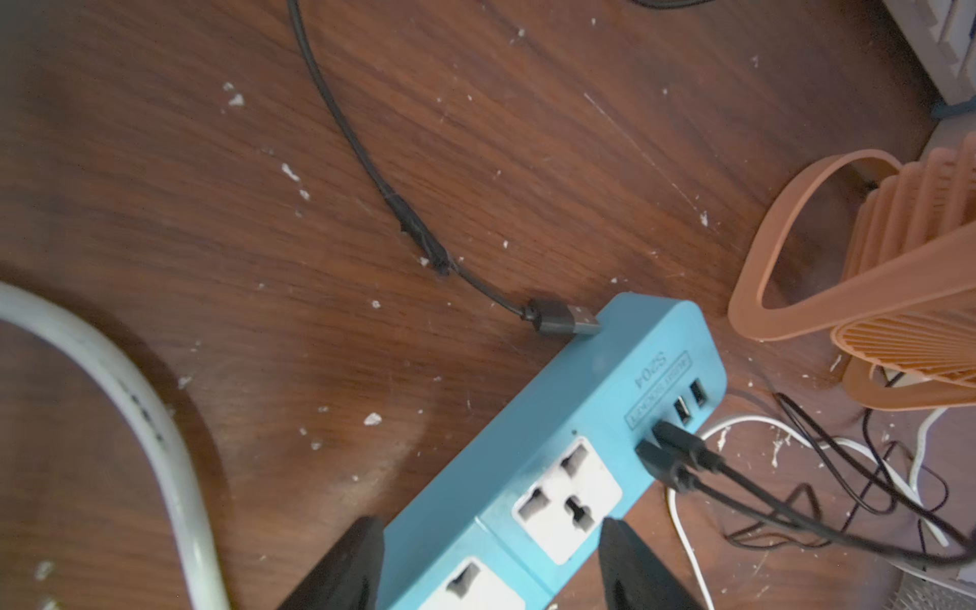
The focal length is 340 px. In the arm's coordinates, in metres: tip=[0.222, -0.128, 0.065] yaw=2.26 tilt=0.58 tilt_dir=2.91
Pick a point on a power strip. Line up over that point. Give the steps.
Power strip: pixel (493, 539)
Going straight down, the gripper lands at: (437, 445)
Offset right in the picture ~ 0.006 m
Offset up in the picture ~ -0.016 m
Picture right, in the arm's axes = (cos(yaw), sin(yaw)) = (cos(2.26), sin(2.26)) = (-0.636, 0.772)
Picture up, in the arm's axes = (-sin(yaw), cos(yaw)) = (-0.772, -0.636)
Move = offset right * picture right + offset up * picture up = 0.006 * (-0.636, 0.772) + (-0.016) * (-0.772, -0.636) = (0.009, 0.015) m
New position = tip + move = (0.222, -0.128) + (0.009, 0.015) = (0.231, -0.113) m
Length of the move = sqrt(0.009**2 + 0.015**2) = 0.017 m
Lined up to begin with (within 0.02 m)? 0.017 < 0.02, so yes
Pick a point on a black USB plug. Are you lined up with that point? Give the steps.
Black USB plug: pixel (557, 318)
Going straight down, the gripper lands at: (437, 445)
Offset right in the picture ~ 0.043 m
Offset up in the picture ~ 0.045 m
Picture right, in the arm's axes = (cos(yaw), sin(yaw)) = (cos(2.26), sin(2.26)) = (-0.636, 0.772)
Picture up, in the arm's axes = (-sin(yaw), cos(yaw)) = (-0.772, -0.636)
Move = offset right * picture right + offset up * picture up = 0.043 * (-0.636, 0.772) + 0.045 * (-0.772, -0.636) = (-0.062, 0.005) m
New position = tip + move = (0.222, -0.128) + (-0.062, 0.005) = (0.160, -0.123) m
Length of the move = sqrt((-0.062)**2 + 0.005**2) = 0.062 m
Lined up (within 0.02 m)? 0.062 >= 0.02, so no
